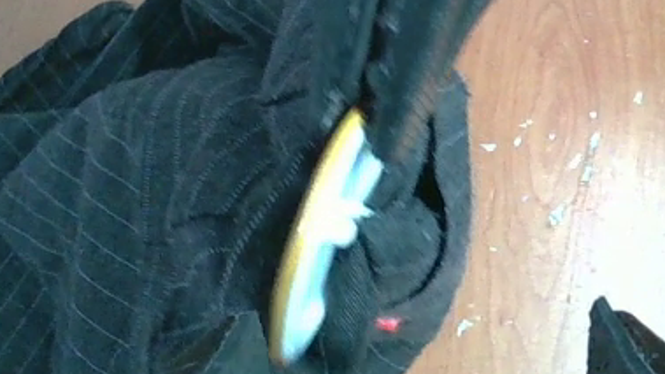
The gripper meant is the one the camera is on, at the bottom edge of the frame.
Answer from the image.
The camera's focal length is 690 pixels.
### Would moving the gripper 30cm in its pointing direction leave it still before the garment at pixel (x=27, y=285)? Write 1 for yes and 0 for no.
0

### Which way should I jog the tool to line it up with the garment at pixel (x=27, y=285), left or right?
left

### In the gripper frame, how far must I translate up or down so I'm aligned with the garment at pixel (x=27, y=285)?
down: 12.7cm

